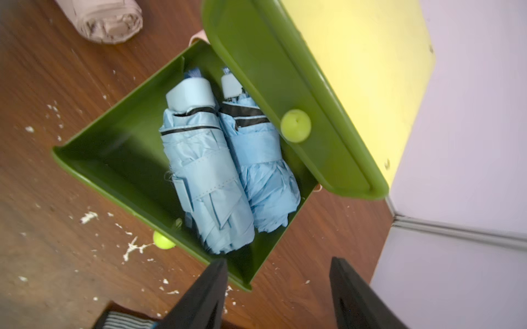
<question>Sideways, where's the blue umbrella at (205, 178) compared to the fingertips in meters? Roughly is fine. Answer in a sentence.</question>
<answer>The lateral move that lines the hand up with the blue umbrella at (205, 178) is 0.06 m left.</answer>
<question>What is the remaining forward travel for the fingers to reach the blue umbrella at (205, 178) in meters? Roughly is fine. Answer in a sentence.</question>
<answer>In the gripper's forward direction, the gap from the tips to the blue umbrella at (205, 178) measures 0.09 m.</answer>
